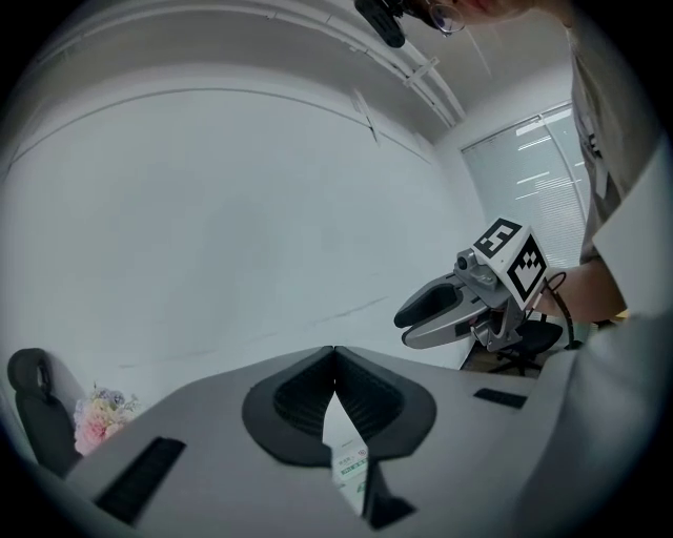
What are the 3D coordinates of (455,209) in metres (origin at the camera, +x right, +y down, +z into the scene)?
(1.290, -0.639, 1.415)

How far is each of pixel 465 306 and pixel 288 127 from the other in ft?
2.708

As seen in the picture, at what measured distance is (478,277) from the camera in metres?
0.145

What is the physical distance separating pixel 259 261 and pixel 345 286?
1.004ft

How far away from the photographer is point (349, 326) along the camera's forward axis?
22.15 inches

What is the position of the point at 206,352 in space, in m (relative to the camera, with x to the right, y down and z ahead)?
(-0.345, 0.224, 0.324)

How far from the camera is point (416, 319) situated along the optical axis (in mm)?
212

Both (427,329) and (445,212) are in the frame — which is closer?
(427,329)

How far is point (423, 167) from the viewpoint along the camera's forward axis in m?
1.137

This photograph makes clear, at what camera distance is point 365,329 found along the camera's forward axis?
1.958 ft

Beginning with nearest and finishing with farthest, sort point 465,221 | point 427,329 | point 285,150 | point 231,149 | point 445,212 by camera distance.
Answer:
1. point 427,329
2. point 231,149
3. point 285,150
4. point 445,212
5. point 465,221

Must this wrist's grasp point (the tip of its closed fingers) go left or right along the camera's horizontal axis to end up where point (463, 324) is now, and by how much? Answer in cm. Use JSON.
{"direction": "right", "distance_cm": 12.2}

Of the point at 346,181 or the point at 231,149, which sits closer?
the point at 231,149

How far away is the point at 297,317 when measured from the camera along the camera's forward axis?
47.1cm

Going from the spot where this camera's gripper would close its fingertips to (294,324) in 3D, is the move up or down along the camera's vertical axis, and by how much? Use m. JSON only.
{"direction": "down", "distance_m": 0.118}

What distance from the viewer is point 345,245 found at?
1.969 feet

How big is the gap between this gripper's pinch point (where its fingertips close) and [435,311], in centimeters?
17.3

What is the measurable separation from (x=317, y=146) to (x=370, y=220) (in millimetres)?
409

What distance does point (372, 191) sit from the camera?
726 mm

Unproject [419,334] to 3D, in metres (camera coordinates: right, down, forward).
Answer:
(0.091, 0.073, 0.155)

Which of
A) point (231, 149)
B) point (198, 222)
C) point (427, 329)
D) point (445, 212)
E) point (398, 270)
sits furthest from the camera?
point (445, 212)

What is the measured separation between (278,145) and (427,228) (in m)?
0.975

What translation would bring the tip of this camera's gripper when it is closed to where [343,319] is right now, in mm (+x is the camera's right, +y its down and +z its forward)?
(18, 131, 444)

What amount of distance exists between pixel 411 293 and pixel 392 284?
0.515 feet

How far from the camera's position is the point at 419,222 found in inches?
35.85

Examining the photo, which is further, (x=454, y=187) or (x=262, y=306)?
(x=454, y=187)

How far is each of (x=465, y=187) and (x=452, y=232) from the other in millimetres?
667
